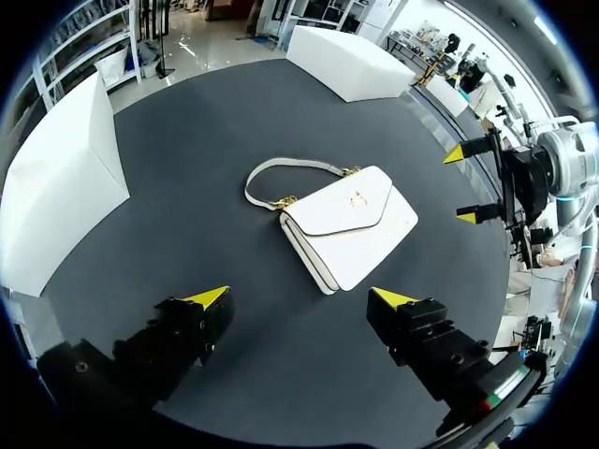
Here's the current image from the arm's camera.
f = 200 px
(1) Identify whichever of the point at (214, 305) and the point at (314, 383) lies farther from the camera.
(A) the point at (314, 383)
(B) the point at (214, 305)
Solution: (A)
(2) Work out how far the point at (456, 297) is from the point at (463, 232).
(A) 213 mm
(B) 119 mm
(C) 66 mm
Solution: (A)
(3) Out of the point at (463, 232) and the point at (303, 309), which one is the farther away?
(A) the point at (303, 309)
(B) the point at (463, 232)
Solution: (B)
